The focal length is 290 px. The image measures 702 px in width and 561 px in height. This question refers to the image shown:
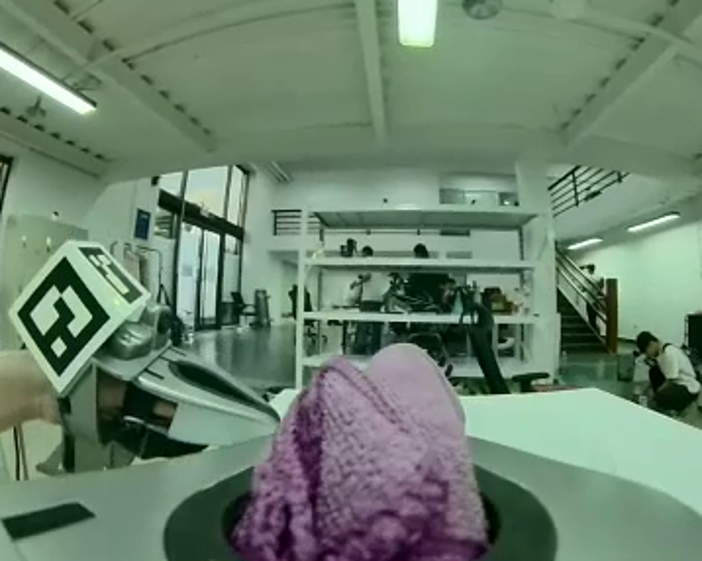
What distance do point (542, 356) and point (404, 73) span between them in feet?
8.711

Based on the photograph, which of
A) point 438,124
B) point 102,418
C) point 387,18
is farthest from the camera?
point 438,124

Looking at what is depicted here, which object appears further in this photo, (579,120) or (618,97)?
(579,120)

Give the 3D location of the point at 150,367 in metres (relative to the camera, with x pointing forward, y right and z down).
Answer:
(0.181, -0.140, 0.060)

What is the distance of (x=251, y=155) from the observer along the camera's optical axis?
3102mm

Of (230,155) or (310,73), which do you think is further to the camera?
(230,155)

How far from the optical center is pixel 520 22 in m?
1.386

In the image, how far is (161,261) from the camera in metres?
4.676

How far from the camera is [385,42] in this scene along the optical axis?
1.752 metres

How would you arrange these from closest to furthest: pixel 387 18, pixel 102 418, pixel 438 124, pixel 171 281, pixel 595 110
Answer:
pixel 102 418 → pixel 387 18 → pixel 595 110 → pixel 438 124 → pixel 171 281

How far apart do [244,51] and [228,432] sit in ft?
8.431

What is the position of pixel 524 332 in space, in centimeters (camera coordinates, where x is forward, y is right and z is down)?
(258.0, 167.5, 50.7)

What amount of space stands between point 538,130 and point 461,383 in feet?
8.677

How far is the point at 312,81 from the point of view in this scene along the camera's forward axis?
2219 mm

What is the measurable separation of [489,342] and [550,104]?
93.71 inches

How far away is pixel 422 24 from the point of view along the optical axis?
48.26 inches

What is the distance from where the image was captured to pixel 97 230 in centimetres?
339.6

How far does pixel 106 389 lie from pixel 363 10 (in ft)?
6.453

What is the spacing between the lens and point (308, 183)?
7607mm

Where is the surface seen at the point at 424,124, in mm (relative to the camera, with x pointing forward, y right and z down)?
(2766, 741, -1600)

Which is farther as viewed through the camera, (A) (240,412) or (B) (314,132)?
(B) (314,132)

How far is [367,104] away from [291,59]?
842 millimetres

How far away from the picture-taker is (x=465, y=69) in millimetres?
1937
